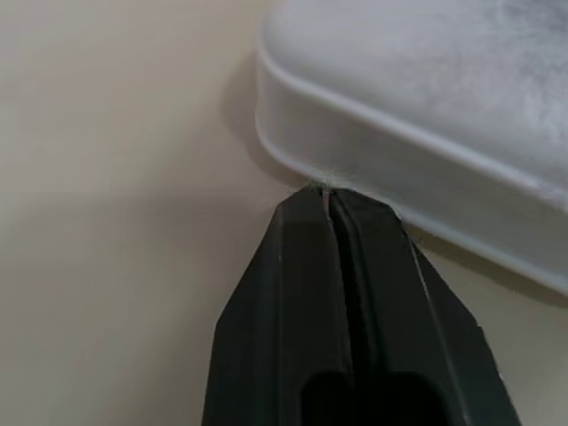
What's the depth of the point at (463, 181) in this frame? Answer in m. About 0.082 m.
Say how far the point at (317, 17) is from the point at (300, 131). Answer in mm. About 19 mm apart.
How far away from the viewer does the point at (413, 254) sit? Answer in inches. It's roughly 2.9 in from the lens.
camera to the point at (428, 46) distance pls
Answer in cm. 8.4 cm, roughly.
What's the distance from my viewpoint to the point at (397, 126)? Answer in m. Somewhere near 0.081 m.
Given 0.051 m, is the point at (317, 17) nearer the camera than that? No
